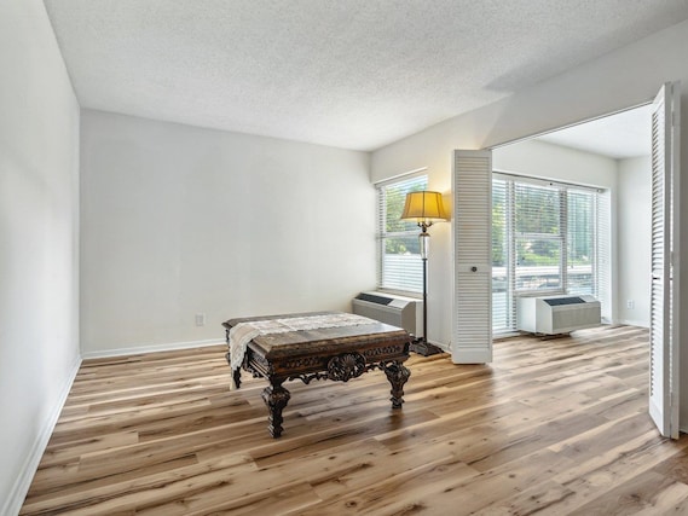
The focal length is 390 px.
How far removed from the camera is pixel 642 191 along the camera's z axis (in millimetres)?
5647

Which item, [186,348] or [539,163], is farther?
[539,163]

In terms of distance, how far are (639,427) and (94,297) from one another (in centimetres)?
446

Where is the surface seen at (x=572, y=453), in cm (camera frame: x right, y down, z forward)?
(120, 103, 210)

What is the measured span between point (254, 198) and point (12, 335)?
3092mm

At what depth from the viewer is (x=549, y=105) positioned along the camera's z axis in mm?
3163

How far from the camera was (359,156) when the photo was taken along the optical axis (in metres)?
5.27

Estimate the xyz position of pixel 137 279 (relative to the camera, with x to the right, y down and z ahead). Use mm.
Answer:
(-2126, 223, 3910)

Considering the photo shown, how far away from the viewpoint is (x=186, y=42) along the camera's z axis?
2545 mm

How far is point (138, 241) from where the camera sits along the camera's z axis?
391 cm

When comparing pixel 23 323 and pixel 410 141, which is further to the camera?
pixel 410 141

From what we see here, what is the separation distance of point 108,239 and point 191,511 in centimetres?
306

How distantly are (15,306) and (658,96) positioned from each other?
3.56m

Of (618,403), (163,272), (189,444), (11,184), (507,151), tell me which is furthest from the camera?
(507,151)

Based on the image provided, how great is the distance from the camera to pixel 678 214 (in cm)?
225

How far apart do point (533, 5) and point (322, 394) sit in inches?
110

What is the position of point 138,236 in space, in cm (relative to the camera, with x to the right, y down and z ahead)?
(-211, -22, 391)

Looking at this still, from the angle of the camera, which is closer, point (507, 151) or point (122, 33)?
point (122, 33)

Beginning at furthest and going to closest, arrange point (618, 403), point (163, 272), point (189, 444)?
point (163, 272) > point (618, 403) > point (189, 444)

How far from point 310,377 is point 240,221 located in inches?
101

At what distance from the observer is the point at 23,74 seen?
5.83 ft

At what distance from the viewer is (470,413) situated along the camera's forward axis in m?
2.57

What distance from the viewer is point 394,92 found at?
340cm
